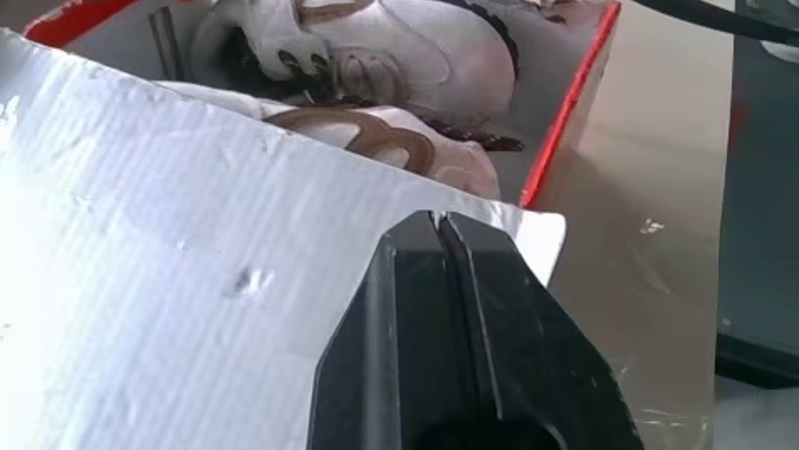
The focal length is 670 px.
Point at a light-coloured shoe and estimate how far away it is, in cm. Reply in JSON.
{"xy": [425, 57], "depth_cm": 24.6}
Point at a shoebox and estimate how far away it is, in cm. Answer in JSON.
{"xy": [104, 269], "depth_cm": 17.6}
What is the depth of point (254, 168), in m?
0.18
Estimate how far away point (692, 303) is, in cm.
26.8
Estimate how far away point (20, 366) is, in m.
0.17
